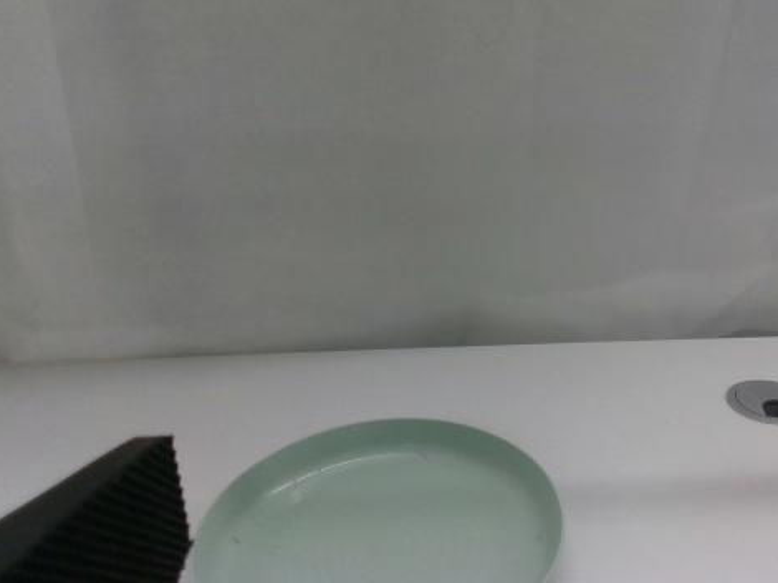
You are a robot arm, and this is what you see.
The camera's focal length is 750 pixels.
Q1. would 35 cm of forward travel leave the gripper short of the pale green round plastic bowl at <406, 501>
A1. no

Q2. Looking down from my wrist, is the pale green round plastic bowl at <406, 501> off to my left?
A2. yes

